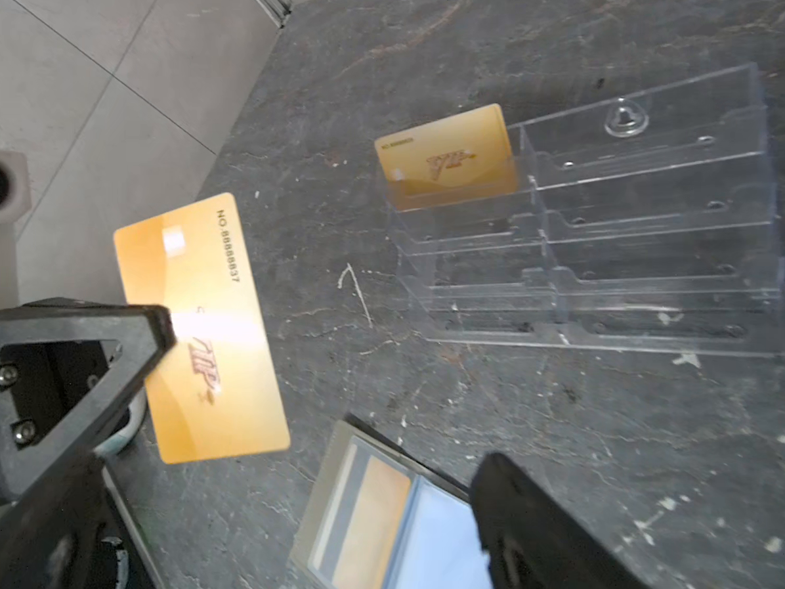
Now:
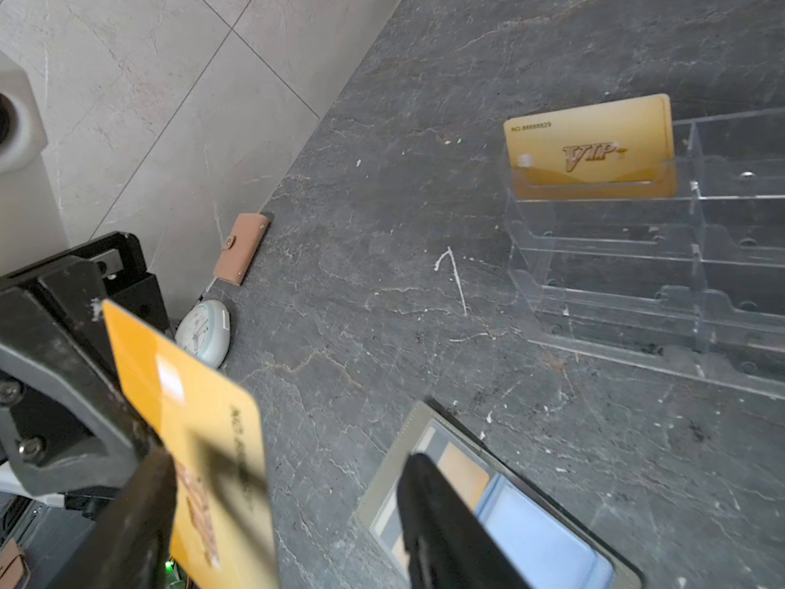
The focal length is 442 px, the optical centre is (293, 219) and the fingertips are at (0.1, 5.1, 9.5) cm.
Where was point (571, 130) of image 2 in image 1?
[430, 142]
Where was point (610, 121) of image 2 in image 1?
[458, 131]
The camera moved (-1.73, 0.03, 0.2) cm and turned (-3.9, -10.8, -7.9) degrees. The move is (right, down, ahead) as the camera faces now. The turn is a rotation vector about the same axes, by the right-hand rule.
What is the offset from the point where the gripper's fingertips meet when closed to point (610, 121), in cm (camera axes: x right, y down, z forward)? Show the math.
Same point in image 1: (458, 131)
Lens distortion: small
With the camera's turn undone = (458, 131) rotated by (3.9, 10.8, 7.9) degrees = (579, 121)
Shift in x = 579 − 610 = -31 px
Pixels from centre = 579 − 293 = 286 px
Depth = (focal length × move right − pixels from centre × move ahead) ÷ shift = (442 × (-1.73) − 286 × 0.2) ÷ (-31) = (-764.66 − 57.2) ÷ (-31) = -821.86 ÷ (-31) = 26.5 cm
Right of the camera ≈ 19.1 cm
Down from the camera ≈ -5.5 cm
From the fingertips = (right, down, depth) − fingertips = (19.1, -5.5, 26.5) − (0.1, 5.1, 9.5) = (19.0, -10.6, 17.0) cm
Between the fingers? no
